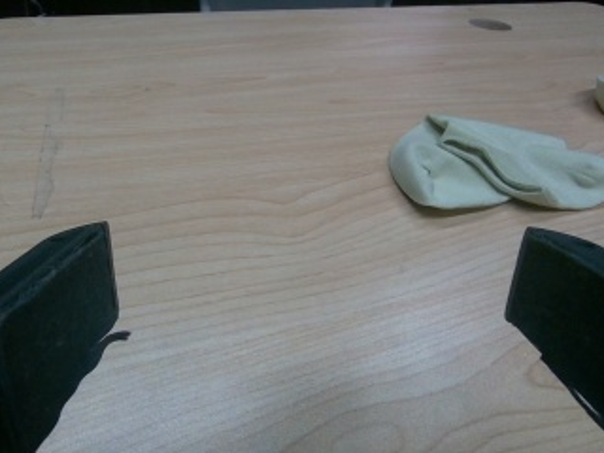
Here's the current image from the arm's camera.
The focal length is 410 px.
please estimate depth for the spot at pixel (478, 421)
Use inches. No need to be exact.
5 inches

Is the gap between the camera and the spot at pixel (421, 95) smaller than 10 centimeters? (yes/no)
no

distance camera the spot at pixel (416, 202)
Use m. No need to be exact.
0.22 meters

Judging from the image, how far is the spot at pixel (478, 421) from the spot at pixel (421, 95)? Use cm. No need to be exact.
26 centimeters

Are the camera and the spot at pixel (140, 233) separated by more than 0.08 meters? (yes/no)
yes

